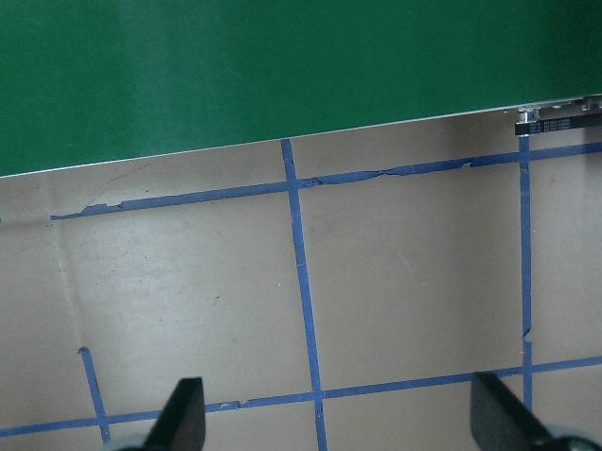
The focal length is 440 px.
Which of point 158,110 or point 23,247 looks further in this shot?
point 23,247

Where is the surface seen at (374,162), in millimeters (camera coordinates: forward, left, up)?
(445, -74, 64)

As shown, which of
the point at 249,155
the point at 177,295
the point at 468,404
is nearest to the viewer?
the point at 249,155

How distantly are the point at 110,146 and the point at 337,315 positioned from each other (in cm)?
28.0

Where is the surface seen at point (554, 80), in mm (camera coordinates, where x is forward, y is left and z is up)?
(361, -209, 120)

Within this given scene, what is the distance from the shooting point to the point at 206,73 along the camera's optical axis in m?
0.356

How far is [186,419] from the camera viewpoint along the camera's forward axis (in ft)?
0.410

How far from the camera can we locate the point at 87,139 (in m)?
0.363

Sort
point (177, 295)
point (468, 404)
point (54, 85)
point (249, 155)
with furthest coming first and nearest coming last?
point (468, 404)
point (177, 295)
point (249, 155)
point (54, 85)

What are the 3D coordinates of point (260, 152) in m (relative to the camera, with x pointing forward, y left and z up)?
(0.442, 0.040, 0.073)

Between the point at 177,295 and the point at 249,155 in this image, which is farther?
the point at 177,295

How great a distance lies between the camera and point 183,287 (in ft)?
1.538

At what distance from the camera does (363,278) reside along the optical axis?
0.470m

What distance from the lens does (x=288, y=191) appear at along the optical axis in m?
0.450

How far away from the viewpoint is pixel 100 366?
48.5cm

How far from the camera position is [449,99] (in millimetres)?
362

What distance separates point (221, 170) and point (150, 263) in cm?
12.4

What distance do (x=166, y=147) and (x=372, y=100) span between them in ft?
0.573

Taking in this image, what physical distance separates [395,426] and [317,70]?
1.312 ft

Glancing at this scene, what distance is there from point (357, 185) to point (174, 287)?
22.1 cm

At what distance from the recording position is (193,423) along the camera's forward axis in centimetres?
13.2

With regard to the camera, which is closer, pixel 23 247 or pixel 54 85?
pixel 54 85

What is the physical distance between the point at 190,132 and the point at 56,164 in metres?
0.115
